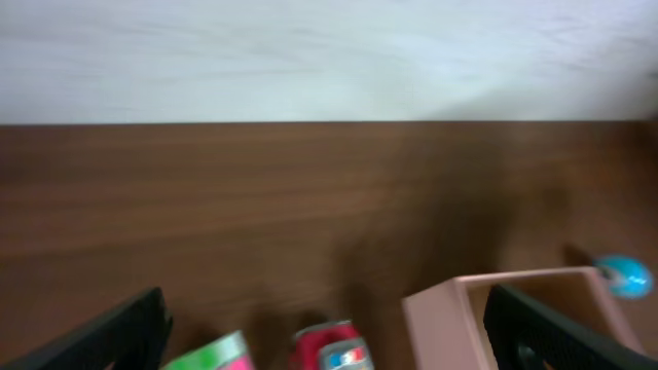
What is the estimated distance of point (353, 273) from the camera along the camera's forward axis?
0.388m

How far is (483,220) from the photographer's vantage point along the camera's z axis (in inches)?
19.35

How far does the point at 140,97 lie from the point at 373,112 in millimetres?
311

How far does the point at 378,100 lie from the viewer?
48.7 centimetres

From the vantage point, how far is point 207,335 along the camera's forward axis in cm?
31.2

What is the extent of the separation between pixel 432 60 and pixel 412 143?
132 mm

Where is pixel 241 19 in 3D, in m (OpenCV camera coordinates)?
(-0.086, -0.161, 0.320)

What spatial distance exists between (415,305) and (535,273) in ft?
0.423

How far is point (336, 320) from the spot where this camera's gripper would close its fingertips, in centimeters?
28.3

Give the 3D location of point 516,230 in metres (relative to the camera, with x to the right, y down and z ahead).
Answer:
(0.282, 0.068, 0.502)

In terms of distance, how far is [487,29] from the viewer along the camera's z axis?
16.49 inches

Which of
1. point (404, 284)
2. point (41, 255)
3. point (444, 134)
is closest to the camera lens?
point (41, 255)

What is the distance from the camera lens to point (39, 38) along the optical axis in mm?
287

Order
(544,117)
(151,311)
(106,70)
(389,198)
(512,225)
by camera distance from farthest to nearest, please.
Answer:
(544,117) > (512,225) > (389,198) > (106,70) > (151,311)

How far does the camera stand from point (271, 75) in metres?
0.392

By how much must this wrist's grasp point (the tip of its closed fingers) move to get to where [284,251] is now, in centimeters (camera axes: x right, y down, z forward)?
(-5.1, 4.0, 28.1)

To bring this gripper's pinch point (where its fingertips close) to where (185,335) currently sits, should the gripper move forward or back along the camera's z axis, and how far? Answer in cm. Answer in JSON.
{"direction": "forward", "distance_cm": 21.2}

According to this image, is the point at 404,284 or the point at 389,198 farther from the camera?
the point at 389,198

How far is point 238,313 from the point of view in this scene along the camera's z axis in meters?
0.330

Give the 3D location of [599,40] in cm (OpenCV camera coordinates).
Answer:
(40.8, -22.0, 50.0)

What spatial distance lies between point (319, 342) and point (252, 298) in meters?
0.093

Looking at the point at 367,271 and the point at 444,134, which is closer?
the point at 367,271

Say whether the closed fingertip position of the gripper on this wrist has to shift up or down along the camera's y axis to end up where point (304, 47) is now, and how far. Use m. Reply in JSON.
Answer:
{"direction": "up", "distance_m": 0.187}

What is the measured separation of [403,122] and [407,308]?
11.66 inches

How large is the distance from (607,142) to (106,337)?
3.020ft

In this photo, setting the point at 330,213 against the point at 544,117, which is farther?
the point at 544,117

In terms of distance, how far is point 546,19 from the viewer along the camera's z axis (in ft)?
1.412
